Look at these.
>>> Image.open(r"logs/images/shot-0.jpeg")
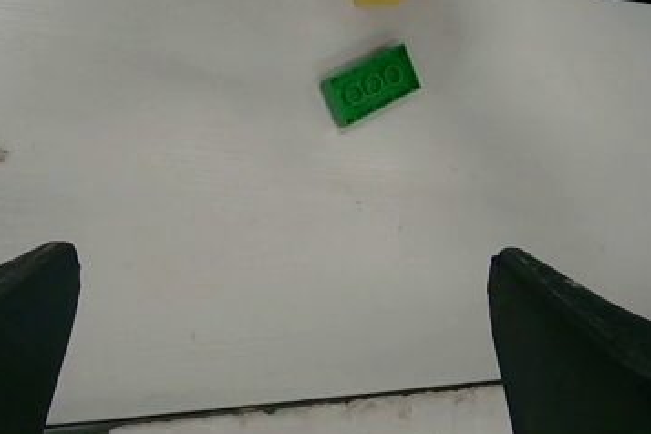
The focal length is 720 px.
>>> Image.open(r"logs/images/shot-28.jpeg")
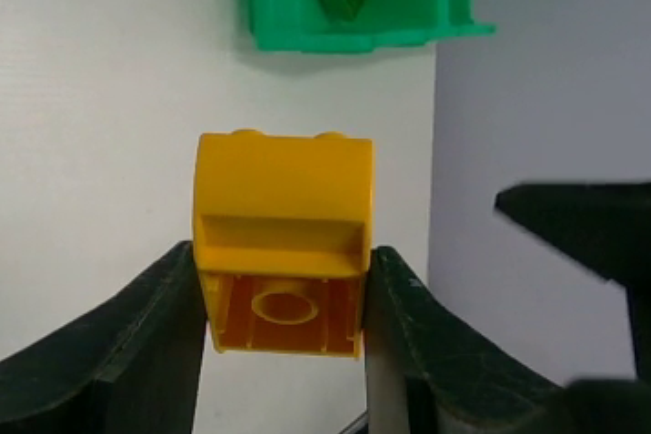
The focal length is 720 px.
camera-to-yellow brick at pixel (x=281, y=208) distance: 12.0 centimeters
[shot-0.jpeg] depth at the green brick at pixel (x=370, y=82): 44.5 centimeters
